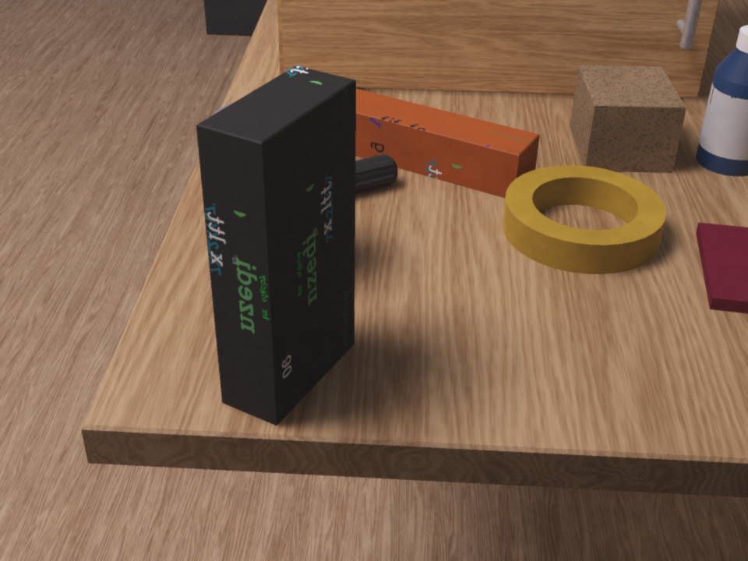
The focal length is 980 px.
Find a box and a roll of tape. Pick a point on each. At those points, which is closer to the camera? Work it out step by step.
Box: pixel (443, 143), depth ≈ 76.6 cm
Roll of tape: pixel (583, 243), depth ≈ 66.5 cm
Comparison: 66.5 < 76.6
Answer: roll of tape
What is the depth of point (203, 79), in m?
2.62
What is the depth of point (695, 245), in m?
0.71
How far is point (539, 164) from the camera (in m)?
0.81
